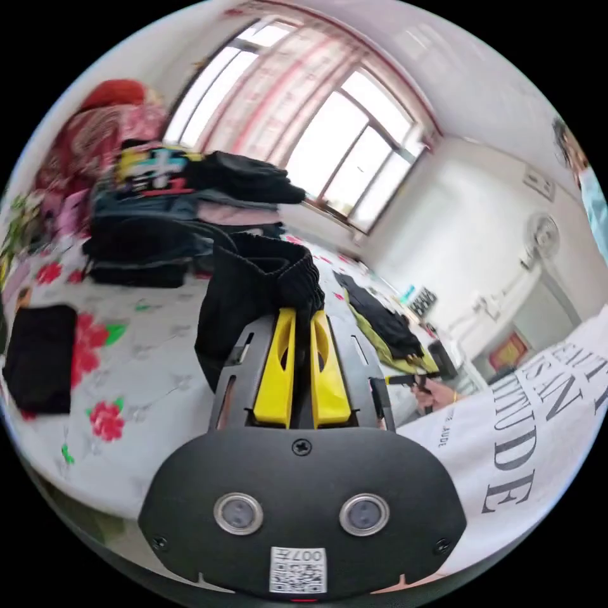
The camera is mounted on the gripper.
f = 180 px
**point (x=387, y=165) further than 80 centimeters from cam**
Yep.

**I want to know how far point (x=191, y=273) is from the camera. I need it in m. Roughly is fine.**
0.59

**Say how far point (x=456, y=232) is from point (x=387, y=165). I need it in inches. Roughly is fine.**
49

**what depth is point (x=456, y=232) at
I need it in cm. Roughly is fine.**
150

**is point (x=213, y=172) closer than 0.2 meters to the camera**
Nope.

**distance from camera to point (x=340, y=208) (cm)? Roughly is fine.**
203

